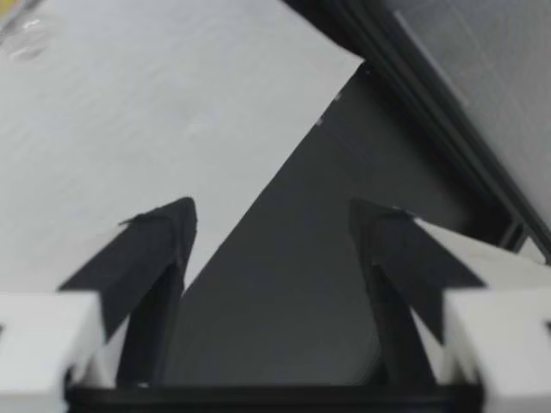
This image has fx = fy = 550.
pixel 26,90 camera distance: 24.9 cm
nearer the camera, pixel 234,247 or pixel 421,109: Pixel 234,247
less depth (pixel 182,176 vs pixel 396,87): Pixel 182,176
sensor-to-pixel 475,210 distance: 39.4 cm
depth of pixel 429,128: 36.7 cm
